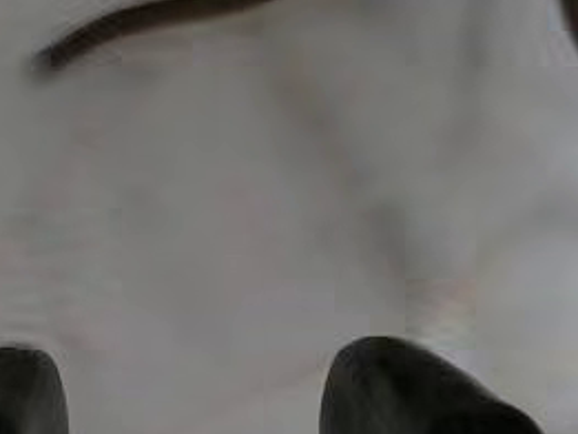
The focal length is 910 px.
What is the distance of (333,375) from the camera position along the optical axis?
0.339 feet

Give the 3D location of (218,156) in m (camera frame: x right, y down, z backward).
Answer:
(-0.061, -0.052, -0.784)

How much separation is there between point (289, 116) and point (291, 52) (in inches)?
2.35

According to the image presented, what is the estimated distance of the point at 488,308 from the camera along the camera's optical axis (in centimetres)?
74.1

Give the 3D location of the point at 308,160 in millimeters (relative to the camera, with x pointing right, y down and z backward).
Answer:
(15, -47, -792)

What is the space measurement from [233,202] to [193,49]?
14.4cm

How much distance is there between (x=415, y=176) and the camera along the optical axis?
79.4 cm

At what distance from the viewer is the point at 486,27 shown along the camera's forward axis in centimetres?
84.6

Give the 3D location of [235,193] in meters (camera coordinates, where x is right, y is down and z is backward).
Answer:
(-0.046, -0.019, -0.775)

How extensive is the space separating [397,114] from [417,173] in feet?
0.187

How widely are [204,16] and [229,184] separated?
13.8 centimetres

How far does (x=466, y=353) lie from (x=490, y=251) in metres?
0.093

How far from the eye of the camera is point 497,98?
82.5 centimetres

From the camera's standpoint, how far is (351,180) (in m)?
0.788

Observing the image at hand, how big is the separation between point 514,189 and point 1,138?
1.428 feet

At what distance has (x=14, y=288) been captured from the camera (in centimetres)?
72.3

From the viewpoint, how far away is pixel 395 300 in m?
0.741

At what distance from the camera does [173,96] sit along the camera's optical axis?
2.609 ft
